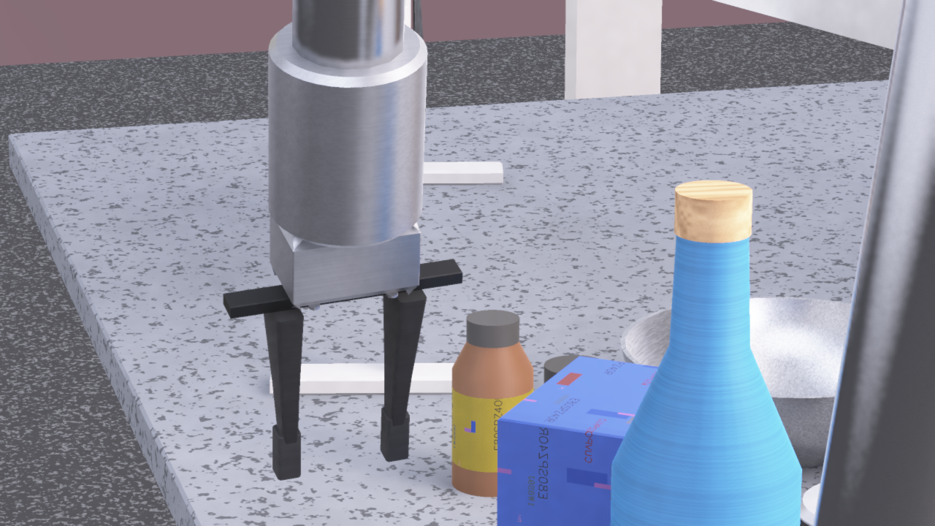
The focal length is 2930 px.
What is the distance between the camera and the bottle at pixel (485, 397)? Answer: About 5 ft.
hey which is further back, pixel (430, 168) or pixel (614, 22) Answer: Pixel (614, 22).
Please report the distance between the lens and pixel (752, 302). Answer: About 6 ft.
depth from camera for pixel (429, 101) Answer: About 18 ft.
